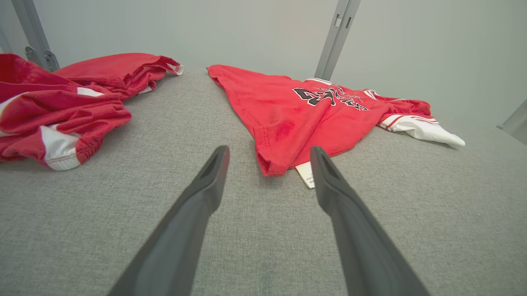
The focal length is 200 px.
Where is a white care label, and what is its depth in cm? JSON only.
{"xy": [304, 172], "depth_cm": 22.6}
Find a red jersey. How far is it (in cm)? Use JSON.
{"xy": [288, 115], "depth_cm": 29.2}
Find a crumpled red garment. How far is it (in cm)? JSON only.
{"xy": [61, 107], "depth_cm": 18.4}
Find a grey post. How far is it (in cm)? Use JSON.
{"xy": [336, 37], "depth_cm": 70.3}
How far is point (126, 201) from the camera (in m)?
0.17
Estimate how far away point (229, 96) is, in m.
0.31
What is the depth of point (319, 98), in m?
0.37
